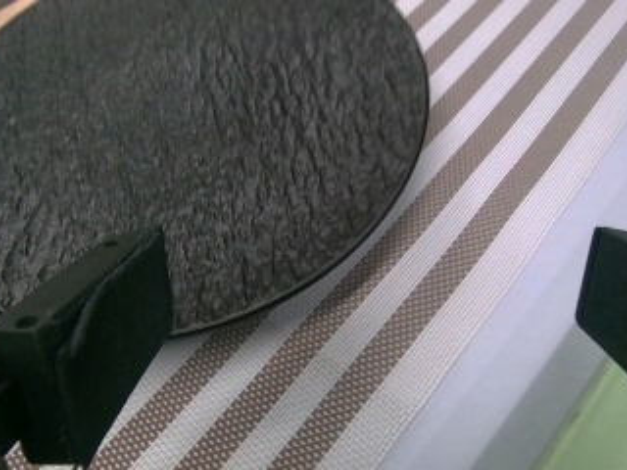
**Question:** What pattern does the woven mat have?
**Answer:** It has brown and whitish stripes.

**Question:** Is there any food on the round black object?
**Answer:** No, none can be seen.

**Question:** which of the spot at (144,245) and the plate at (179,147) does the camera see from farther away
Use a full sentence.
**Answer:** Of the two, the spot at (144,245) and the plate at (179,147), the farther is the plate at (179,147).

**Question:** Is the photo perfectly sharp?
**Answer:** No, it looks a little soft and grainy.

